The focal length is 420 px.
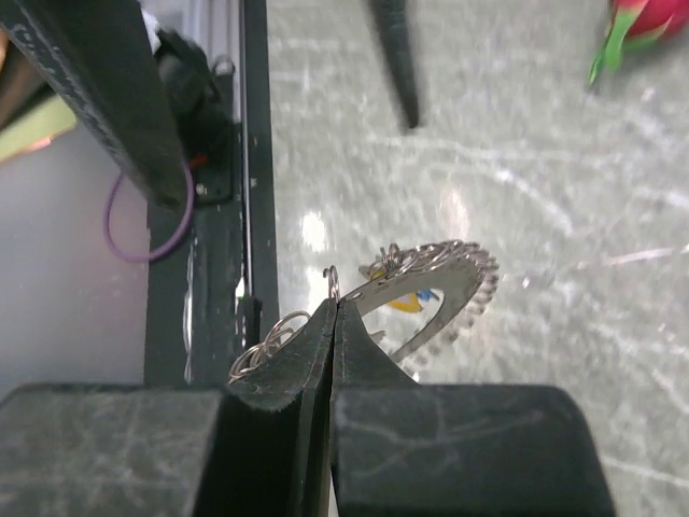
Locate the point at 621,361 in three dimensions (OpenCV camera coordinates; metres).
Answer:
(0.242, 0.094, 0.376)

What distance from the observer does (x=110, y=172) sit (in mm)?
563

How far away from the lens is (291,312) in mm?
449

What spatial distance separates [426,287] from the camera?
204mm

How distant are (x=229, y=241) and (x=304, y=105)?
0.665 feet

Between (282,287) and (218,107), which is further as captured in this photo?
(218,107)

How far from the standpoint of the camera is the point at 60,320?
49.9 centimetres

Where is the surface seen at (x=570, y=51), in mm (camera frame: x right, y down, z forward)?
(258, -244, 497)

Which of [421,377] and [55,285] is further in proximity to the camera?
[55,285]

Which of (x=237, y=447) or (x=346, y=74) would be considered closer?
(x=237, y=447)

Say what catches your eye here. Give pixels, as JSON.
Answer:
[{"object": "keyring", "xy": [458, 268]}]

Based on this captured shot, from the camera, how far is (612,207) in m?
0.42

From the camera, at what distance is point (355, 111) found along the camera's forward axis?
525 mm

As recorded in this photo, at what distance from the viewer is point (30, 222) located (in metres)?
0.56

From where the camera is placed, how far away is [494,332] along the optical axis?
40.6 cm

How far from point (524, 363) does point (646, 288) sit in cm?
13.5

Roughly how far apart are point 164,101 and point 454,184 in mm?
391

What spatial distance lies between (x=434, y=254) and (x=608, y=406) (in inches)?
11.07
